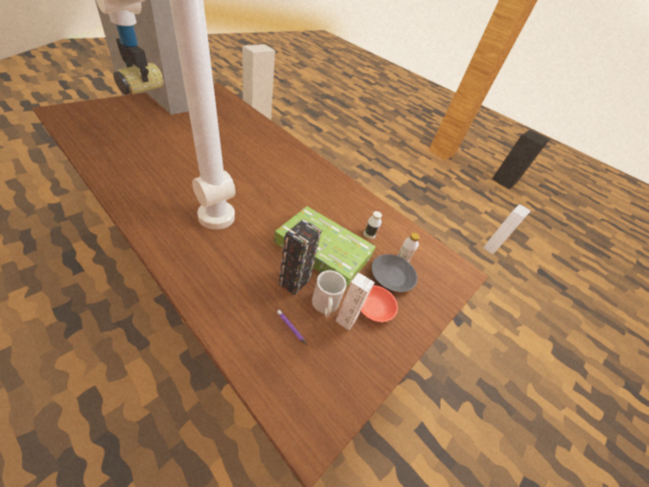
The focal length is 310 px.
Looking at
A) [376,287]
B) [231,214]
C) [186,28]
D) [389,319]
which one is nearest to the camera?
[186,28]

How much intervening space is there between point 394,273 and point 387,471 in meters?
0.814

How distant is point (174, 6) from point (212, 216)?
574 millimetres

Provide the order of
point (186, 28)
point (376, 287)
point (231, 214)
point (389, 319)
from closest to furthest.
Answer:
point (186, 28)
point (389, 319)
point (376, 287)
point (231, 214)

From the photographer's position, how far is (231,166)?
134.4cm

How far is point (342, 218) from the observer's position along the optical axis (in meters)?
1.241

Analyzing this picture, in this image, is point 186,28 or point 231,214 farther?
point 231,214

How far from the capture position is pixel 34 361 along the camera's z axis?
1.279m

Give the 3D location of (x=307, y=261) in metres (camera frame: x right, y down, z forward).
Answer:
(-0.049, 0.051, 0.879)

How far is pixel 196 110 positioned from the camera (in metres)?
0.823

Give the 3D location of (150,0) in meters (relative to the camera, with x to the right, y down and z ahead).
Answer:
(-0.684, -0.954, 1.224)

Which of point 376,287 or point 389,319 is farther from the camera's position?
point 376,287

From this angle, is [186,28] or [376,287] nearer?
[186,28]

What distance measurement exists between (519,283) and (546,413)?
2.780 feet

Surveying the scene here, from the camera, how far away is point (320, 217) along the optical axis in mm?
1139

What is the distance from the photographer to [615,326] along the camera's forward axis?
1997 mm

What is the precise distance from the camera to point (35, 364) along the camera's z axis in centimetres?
127.2

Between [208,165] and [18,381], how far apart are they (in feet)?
3.909

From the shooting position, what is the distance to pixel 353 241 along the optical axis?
42.62 inches

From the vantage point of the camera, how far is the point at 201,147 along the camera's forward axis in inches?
35.12

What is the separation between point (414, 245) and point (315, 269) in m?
0.348

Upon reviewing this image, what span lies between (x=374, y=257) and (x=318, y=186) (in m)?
0.435

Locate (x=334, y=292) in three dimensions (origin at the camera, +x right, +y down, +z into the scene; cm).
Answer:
(3.2, 15.3, 97.2)
